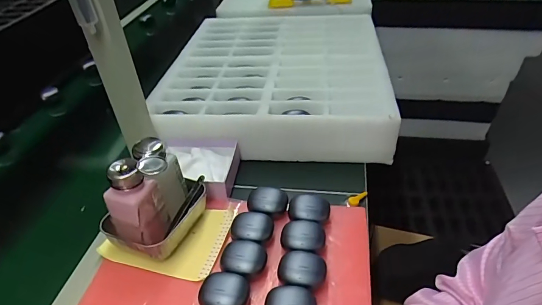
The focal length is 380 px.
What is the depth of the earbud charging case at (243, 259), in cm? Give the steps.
Opposite edges: (220, 258), (267, 258)
Physical span ≈ 5.9 cm
Span in pixels = 267 - 220 = 47 px
Depth = focal length × physical span / span in pixels = 380 × 5.9 / 47 = 47.7 cm
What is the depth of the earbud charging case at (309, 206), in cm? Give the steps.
Opposite edges: (288, 208), (330, 208)
Physical span ≈ 6.1 cm
Span in pixels = 330 - 288 = 42 px
Depth = focal length × physical span / span in pixels = 380 × 6.1 / 42 = 55.2 cm
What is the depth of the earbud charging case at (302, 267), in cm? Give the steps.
Opposite edges: (277, 270), (326, 270)
Physical span ≈ 6.0 cm
Span in pixels = 326 - 277 = 49 px
Depth = focal length × physical span / span in pixels = 380 × 6.0 / 49 = 46.5 cm
